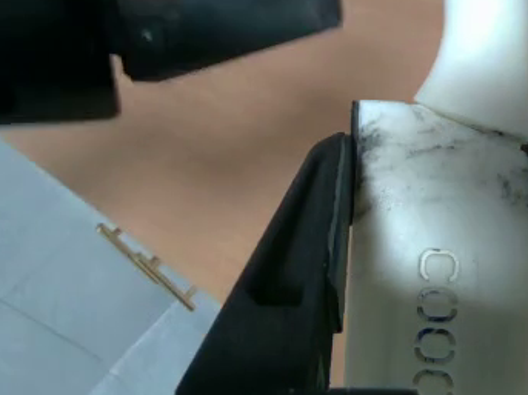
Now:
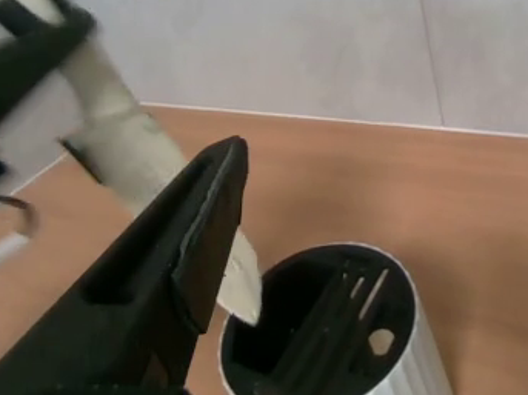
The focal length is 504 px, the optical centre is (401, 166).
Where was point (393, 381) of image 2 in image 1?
out of view
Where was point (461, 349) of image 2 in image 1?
out of view
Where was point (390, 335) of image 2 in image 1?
out of view
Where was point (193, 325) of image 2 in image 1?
on the gripper
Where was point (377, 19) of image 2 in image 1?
out of view
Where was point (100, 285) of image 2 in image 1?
on the gripper
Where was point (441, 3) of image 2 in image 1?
out of view
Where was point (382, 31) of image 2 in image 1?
out of view
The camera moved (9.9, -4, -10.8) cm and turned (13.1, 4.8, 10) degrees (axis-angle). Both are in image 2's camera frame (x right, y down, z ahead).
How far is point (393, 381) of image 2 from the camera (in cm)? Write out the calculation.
Same point in image 1: out of view, so can't triangulate
Depth by eye ≈ 32.0 cm
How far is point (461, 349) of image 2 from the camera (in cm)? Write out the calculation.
Same point in image 1: out of view, so can't triangulate
Depth by eye ≈ 54.9 cm
